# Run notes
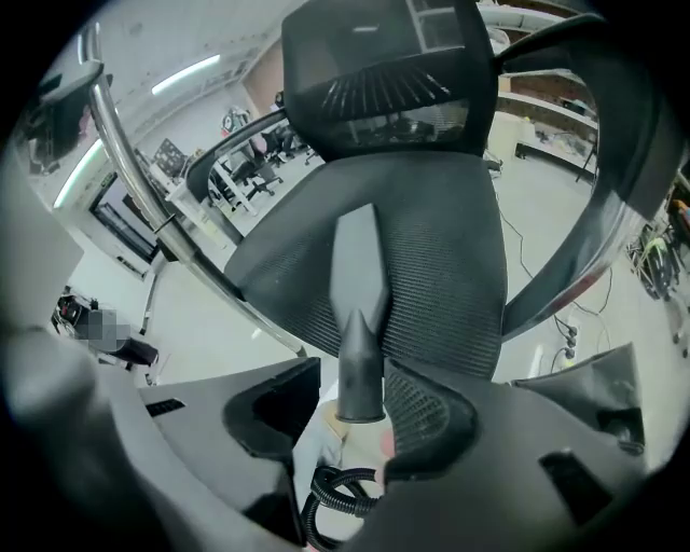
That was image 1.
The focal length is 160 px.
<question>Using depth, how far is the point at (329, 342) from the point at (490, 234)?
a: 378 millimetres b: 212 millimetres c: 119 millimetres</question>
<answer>b</answer>
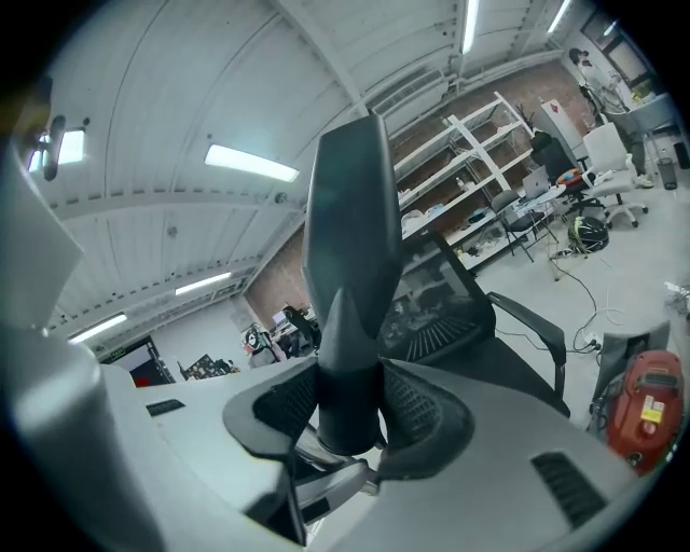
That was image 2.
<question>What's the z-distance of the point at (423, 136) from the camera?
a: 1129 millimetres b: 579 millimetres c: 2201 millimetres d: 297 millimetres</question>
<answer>c</answer>
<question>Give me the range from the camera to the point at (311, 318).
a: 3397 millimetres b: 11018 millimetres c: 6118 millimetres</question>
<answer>a</answer>
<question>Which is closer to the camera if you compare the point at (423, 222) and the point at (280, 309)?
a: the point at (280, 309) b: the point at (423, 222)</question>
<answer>b</answer>
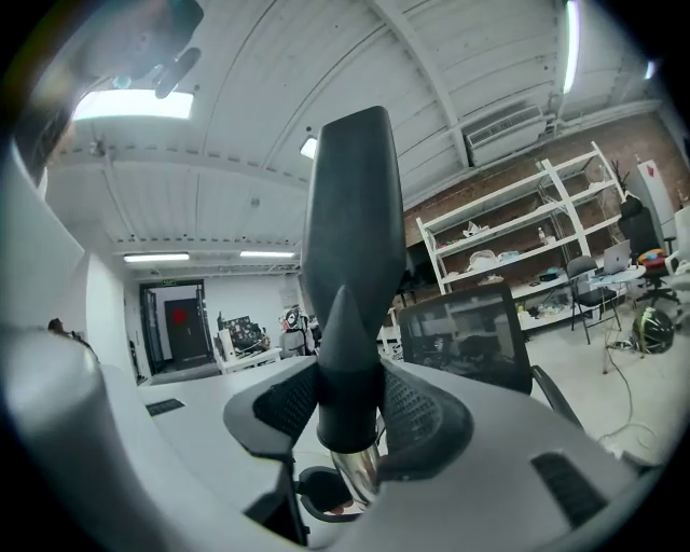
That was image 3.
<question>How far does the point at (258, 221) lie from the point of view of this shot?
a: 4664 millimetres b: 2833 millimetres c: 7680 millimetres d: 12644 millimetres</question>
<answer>b</answer>
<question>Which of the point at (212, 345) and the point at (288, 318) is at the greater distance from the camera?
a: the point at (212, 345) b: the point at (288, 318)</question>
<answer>a</answer>
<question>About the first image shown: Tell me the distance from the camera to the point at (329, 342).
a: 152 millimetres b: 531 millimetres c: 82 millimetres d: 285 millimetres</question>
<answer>a</answer>
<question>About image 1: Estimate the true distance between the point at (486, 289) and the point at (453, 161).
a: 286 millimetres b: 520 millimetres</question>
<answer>a</answer>
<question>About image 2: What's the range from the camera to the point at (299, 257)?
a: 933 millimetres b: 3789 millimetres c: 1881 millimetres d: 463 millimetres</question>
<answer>b</answer>
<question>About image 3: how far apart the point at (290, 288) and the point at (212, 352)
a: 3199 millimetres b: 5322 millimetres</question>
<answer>a</answer>
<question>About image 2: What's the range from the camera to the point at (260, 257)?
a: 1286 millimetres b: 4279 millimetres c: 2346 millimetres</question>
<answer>b</answer>
